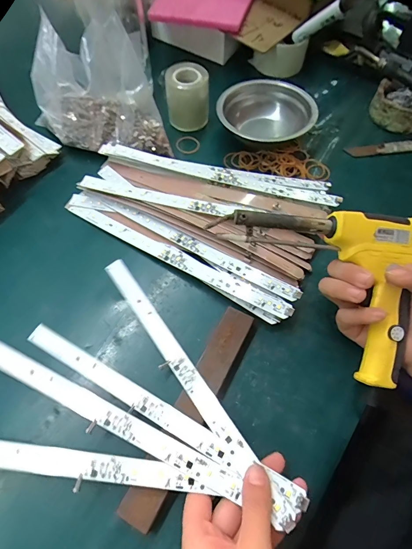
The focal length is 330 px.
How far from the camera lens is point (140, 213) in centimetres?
39.7

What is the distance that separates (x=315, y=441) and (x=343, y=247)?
0.172 m

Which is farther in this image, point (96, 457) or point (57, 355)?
point (57, 355)

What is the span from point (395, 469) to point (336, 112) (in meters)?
0.520

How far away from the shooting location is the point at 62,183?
0.428 metres

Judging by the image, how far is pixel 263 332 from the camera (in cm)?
34.1

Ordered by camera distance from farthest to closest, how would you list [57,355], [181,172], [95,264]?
[181,172] → [95,264] → [57,355]

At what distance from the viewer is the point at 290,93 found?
1.561 feet

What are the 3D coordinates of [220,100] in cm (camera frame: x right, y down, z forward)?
(2.0, -24.3, 45.8)

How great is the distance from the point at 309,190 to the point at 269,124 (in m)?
0.146

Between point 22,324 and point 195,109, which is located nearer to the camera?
point 22,324

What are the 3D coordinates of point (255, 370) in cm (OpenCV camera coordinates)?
(4.8, 9.4, 32.2)

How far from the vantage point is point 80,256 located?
37.7 centimetres

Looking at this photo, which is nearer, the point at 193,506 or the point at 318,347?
the point at 193,506

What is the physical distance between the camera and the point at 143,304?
0.345 meters

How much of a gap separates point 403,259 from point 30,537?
15.11 inches

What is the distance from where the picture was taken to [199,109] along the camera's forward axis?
0.467m

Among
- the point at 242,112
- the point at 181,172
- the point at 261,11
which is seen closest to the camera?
the point at 181,172

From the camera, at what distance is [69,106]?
1.486 ft

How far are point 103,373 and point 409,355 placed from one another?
0.285m

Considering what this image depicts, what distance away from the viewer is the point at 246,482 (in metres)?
0.238

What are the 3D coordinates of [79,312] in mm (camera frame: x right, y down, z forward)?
(-134, 40, 349)

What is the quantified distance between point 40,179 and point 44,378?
27.4 cm
